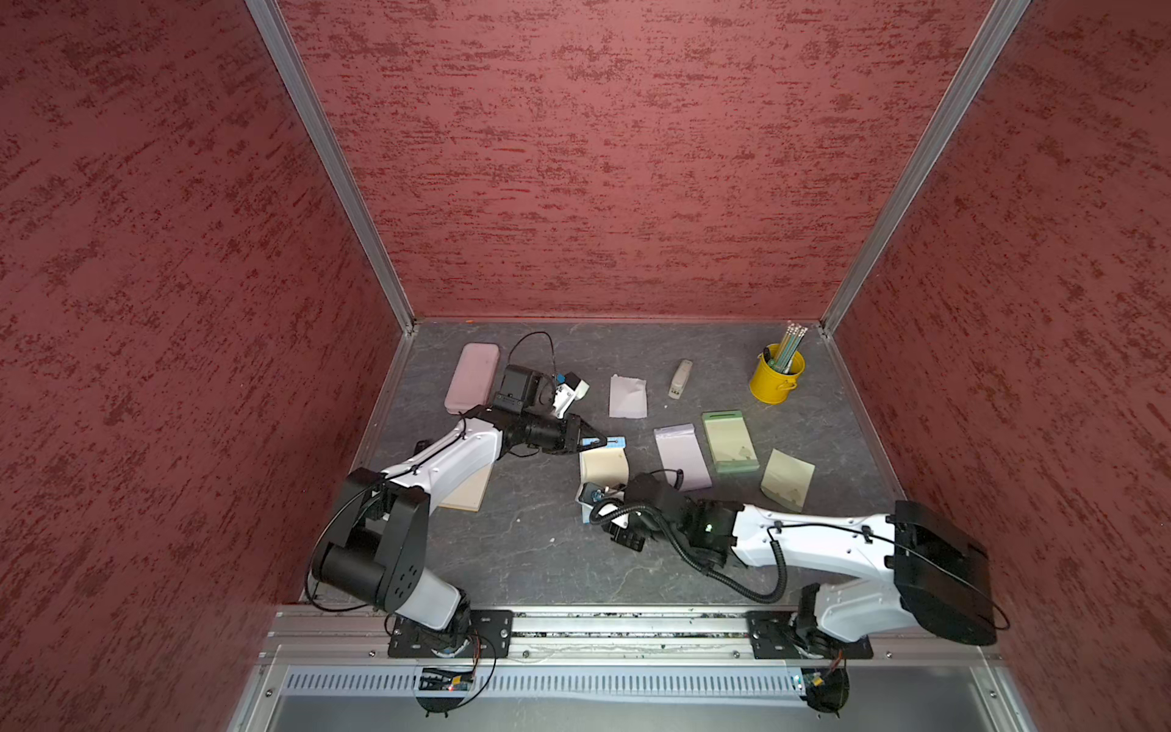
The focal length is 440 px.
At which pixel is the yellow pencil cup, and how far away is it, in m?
(769, 385), 1.018 m
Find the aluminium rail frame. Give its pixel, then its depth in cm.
(558, 670), 73.1 cm
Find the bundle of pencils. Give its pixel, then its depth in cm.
(793, 334), 97.9 cm
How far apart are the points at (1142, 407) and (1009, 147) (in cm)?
45.4
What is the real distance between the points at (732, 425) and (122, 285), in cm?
102.6
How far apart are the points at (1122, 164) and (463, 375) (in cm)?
117.5
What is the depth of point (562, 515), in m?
0.894
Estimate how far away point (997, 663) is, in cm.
74.0
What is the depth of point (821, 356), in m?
1.185
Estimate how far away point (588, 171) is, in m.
0.922
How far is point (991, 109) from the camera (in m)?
0.763
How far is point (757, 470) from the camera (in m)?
0.952
